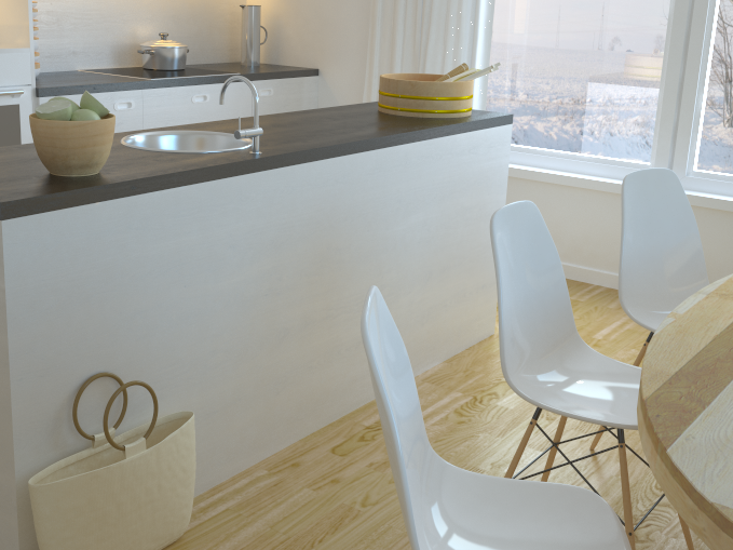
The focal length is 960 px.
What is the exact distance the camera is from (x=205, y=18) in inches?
222

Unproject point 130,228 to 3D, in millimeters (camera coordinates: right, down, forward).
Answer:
(-579, -114, 2317)

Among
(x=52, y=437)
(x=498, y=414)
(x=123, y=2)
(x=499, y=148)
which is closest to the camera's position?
(x=52, y=437)

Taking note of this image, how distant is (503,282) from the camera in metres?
2.37

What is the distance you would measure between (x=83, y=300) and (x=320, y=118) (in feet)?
4.98

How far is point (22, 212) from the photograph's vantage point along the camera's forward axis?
205 centimetres

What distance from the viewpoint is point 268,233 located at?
276 cm

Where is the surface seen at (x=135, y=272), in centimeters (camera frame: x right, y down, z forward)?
(-58, -1, 236)

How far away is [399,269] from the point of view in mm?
3412

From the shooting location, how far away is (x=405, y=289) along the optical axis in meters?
3.47

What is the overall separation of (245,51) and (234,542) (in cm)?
379

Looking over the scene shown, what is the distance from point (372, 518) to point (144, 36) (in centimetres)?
352

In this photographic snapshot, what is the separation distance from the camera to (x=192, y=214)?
97.9 inches

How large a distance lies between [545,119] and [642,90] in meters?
0.53

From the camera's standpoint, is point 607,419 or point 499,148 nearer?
point 607,419

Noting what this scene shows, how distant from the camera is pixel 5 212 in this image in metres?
2.01

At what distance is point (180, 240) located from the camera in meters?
2.47

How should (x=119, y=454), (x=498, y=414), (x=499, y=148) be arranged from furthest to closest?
(x=499, y=148) → (x=498, y=414) → (x=119, y=454)

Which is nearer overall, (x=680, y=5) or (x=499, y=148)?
(x=499, y=148)

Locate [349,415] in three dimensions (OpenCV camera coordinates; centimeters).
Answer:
(-6, 48, 331)

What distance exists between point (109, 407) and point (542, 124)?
340 cm

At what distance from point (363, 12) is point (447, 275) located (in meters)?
2.30

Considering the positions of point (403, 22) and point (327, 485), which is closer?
point (327, 485)
